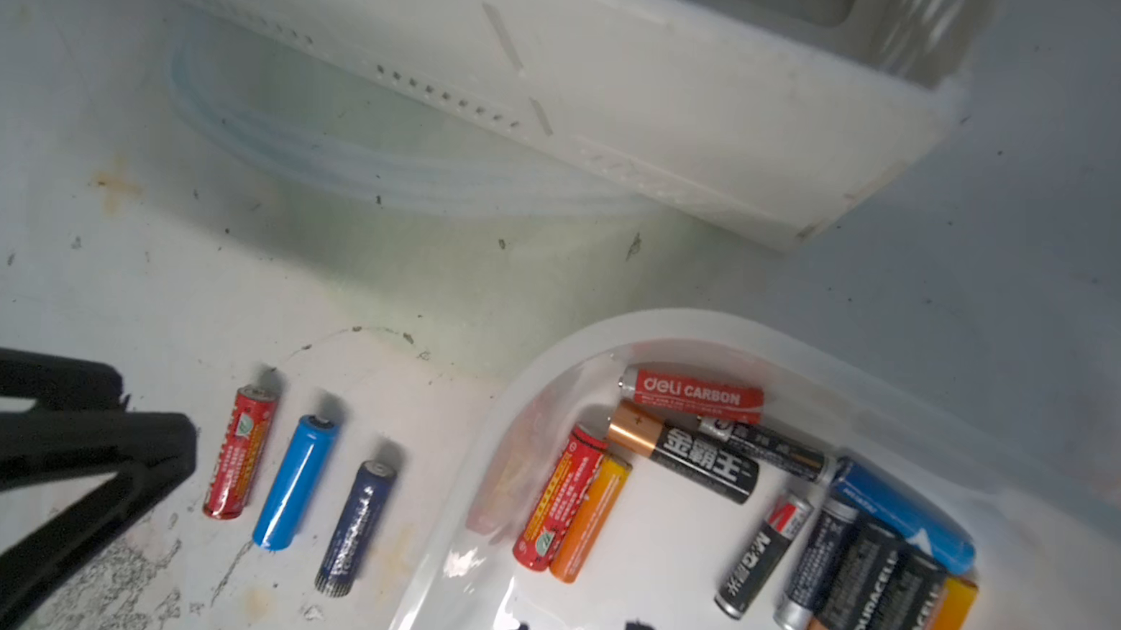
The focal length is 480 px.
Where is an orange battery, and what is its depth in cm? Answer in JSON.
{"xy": [599, 500], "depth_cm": 15.9}
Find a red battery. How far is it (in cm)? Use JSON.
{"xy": [254, 407], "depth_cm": 18.6}
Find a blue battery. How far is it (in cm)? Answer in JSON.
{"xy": [311, 443], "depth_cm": 18.0}
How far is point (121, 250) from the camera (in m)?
0.210
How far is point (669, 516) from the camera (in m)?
0.166
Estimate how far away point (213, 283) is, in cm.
20.2
